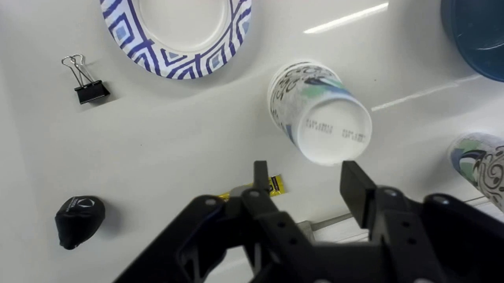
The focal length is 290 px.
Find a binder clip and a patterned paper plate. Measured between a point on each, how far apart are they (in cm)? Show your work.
Binder clip: pixel (91, 90), depth ≈ 34.4 cm
Patterned paper plate: pixel (179, 35), depth ≈ 33.3 cm
Offset in the image plane ≈ 12.3 cm
Depth offset = 34.4 - 33.3 = 1.1 cm
Total distance = sqrt(offset in the image plane^2 + depth offset^2) = sqrt(12.3^2 + 1.1^2) = 12.3 cm
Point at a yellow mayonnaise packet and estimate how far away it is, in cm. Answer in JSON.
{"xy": [277, 190], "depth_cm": 40.9}
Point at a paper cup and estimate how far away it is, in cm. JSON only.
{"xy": [323, 118], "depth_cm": 24.1}
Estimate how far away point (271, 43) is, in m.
0.342
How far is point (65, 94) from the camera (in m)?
0.356
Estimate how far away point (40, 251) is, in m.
0.446
